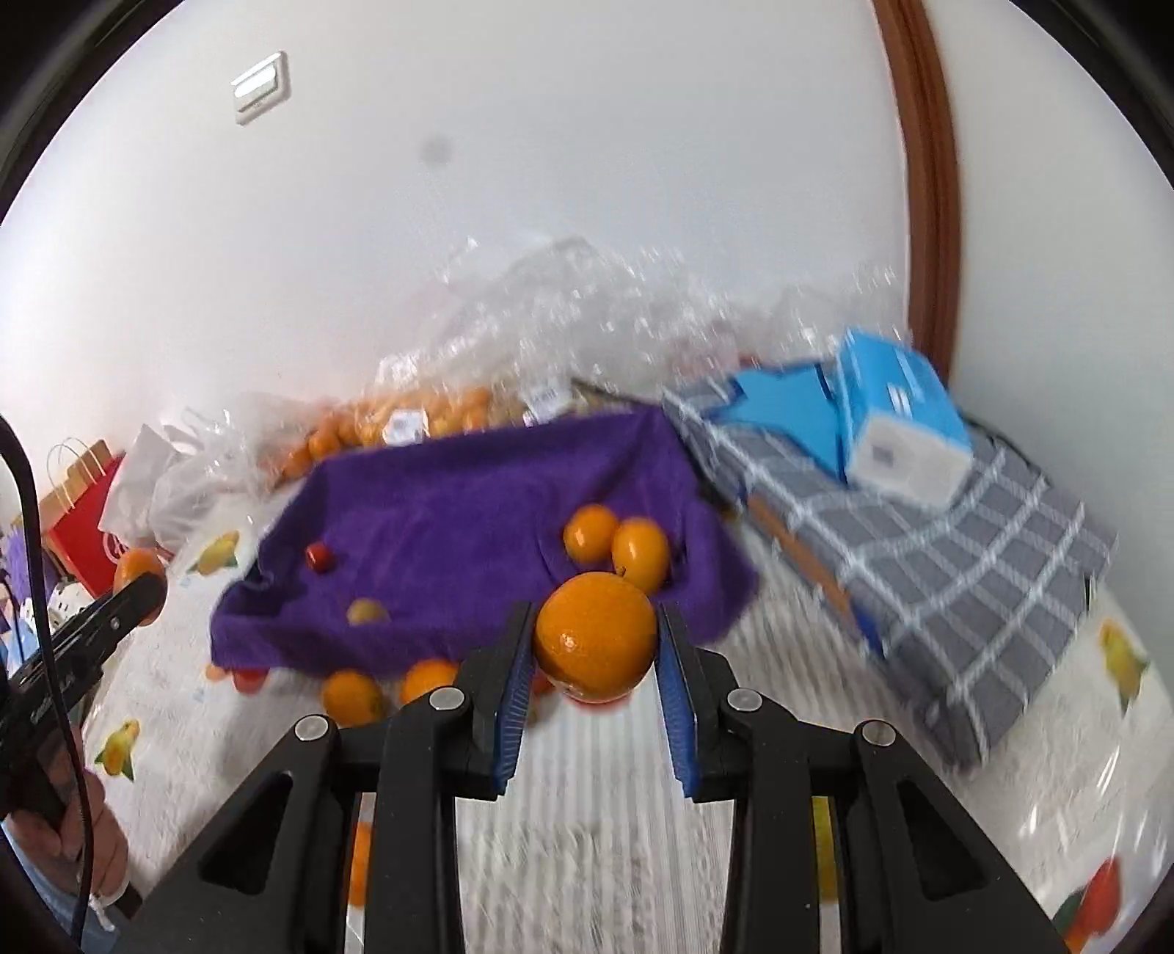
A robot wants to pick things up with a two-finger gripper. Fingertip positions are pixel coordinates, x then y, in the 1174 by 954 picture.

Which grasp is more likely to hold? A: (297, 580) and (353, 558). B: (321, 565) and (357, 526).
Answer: A

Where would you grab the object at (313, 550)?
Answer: [[305, 586], [340, 545]]

